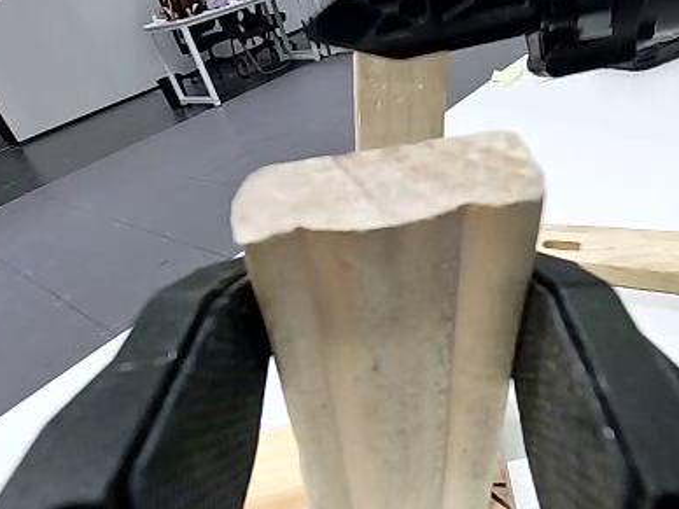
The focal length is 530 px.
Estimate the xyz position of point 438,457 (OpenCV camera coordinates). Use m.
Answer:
(0.018, 0.037, 0.095)

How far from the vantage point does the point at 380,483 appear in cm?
9.9

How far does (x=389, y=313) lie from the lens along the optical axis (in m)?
0.076

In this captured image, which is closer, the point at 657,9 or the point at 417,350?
the point at 417,350

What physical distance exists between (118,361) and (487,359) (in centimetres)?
5.1

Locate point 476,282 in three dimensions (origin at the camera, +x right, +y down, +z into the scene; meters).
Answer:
(0.020, 0.004, 0.074)

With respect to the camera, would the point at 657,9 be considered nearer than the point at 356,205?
No

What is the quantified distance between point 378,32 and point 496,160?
0.094 metres

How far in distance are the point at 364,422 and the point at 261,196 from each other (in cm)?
4.1

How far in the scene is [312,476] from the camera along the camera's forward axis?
103 millimetres

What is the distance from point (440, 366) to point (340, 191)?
0.104ft

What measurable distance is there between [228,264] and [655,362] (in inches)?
2.44

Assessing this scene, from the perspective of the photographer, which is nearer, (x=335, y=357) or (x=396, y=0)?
(x=335, y=357)

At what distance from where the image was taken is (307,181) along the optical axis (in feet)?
0.263

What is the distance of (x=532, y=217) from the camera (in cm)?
7.0

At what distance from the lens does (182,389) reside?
0.064 metres

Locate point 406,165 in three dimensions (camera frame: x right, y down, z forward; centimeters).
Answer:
(1.0, -1.4, 7.9)

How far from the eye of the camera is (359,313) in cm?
7.6

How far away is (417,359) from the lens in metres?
0.081

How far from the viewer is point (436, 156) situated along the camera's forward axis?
80 millimetres

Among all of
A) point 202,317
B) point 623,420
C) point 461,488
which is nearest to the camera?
point 623,420

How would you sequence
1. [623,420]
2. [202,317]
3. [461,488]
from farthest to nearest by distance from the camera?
[461,488] → [202,317] → [623,420]
